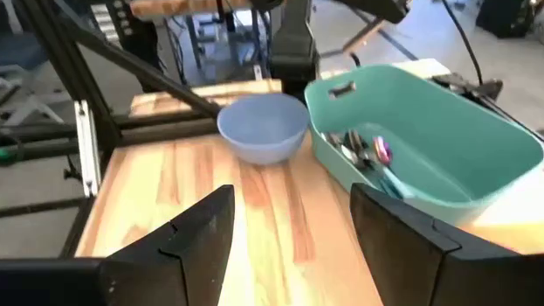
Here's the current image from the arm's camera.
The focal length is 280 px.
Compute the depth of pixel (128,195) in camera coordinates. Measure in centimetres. Estimated at 45.1 cm.
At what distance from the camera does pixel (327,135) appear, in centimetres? Somewhere near 49.7 cm.
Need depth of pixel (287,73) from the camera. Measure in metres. Depth: 0.495 m.
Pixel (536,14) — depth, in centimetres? I'd say 264.8 cm.
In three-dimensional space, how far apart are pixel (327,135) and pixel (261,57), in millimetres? Looks like 1918 mm.
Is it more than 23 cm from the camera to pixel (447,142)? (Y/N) Y
